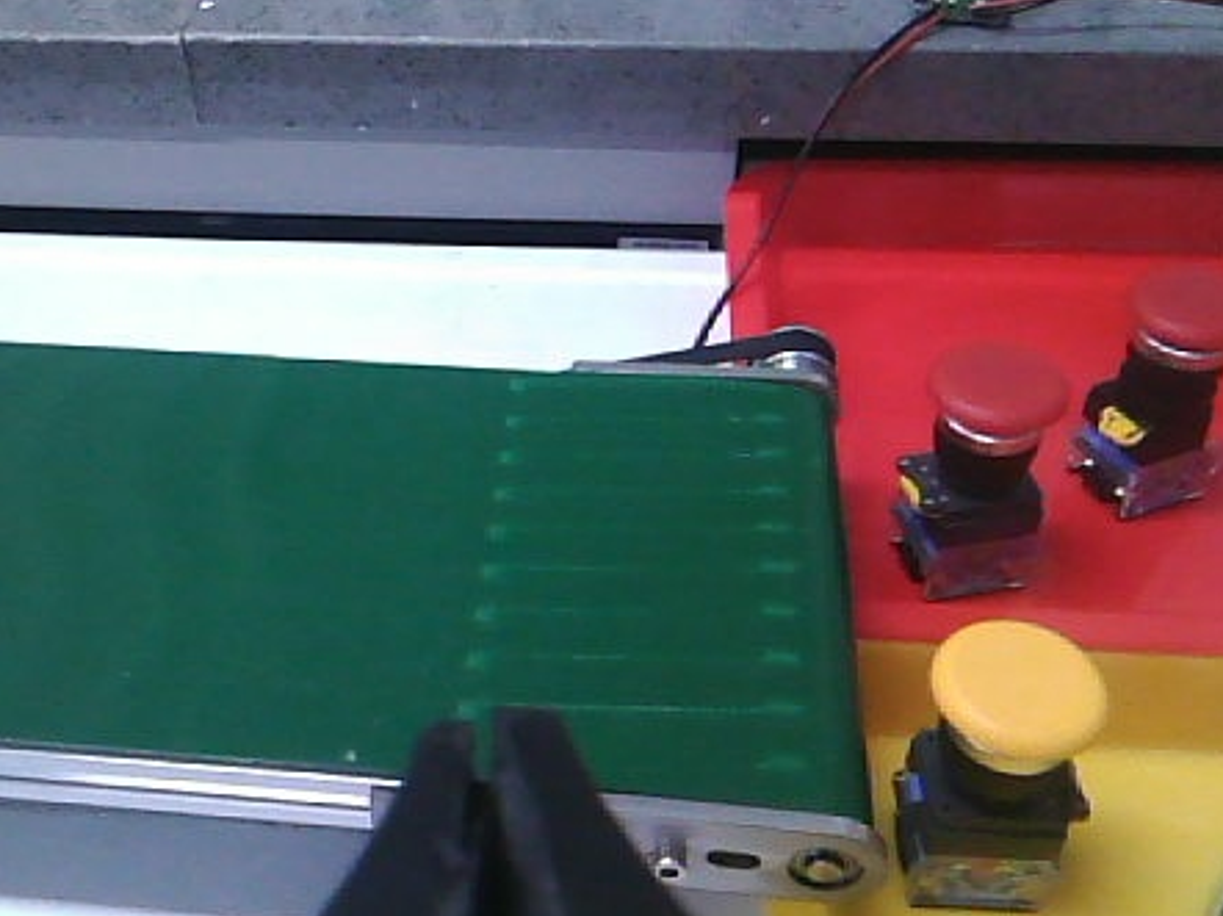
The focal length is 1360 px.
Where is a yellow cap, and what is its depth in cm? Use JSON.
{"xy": [1016, 690], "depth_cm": 31.2}
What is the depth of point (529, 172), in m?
0.584
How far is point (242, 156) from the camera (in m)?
0.595
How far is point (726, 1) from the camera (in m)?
0.549
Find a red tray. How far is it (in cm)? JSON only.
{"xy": [911, 261], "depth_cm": 57.0}
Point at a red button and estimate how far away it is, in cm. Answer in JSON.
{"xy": [997, 388], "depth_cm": 38.8}
